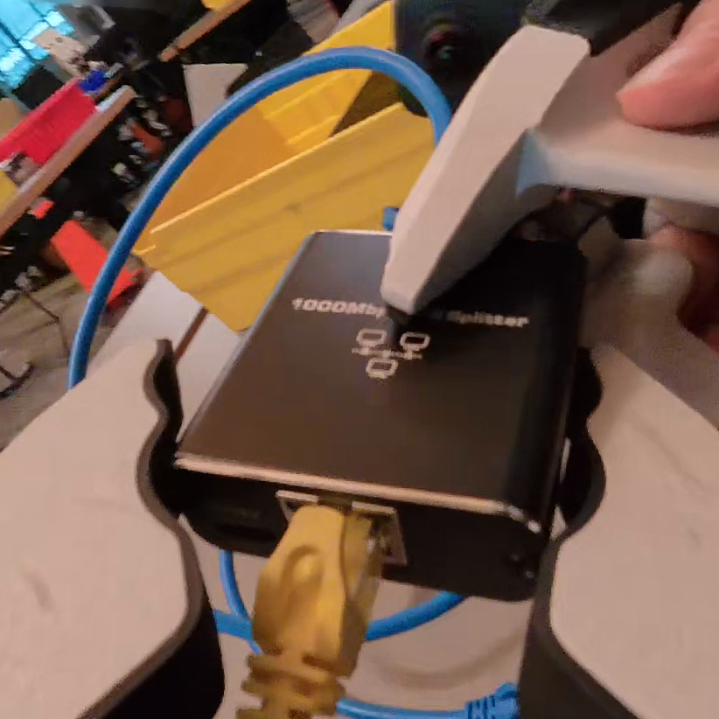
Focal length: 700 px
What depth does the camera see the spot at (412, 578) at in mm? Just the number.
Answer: 97
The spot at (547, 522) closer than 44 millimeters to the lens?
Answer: no
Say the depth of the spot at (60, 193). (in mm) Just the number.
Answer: 2083
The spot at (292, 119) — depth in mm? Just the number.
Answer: 620
